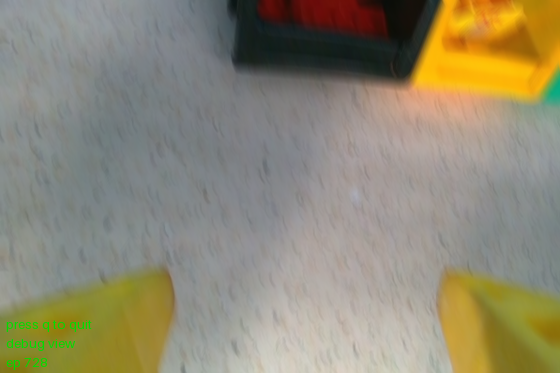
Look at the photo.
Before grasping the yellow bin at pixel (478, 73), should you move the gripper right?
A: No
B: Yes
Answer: B
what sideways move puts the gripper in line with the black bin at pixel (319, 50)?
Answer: right: 0.007 m
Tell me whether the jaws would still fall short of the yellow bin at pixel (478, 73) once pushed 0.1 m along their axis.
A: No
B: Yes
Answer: B
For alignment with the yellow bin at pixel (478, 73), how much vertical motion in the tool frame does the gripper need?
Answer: up: 0.008 m
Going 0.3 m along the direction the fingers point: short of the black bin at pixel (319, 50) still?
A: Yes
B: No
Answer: B
